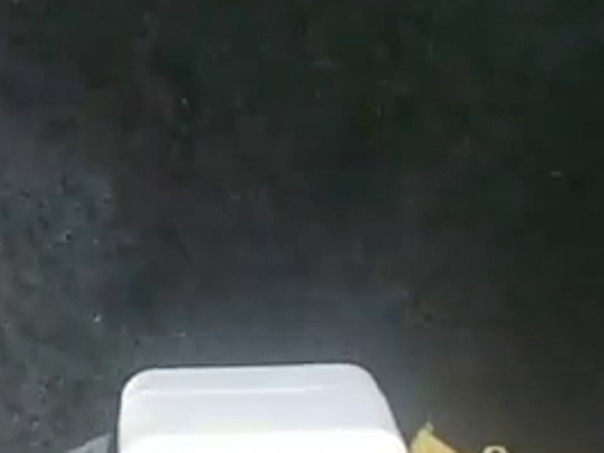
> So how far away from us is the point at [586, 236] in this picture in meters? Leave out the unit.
0.166
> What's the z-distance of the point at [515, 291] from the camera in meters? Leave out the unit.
0.168
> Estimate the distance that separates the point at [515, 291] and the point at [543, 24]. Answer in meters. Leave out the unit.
0.042
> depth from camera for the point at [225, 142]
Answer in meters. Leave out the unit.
0.156
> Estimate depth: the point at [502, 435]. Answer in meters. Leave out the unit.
0.178
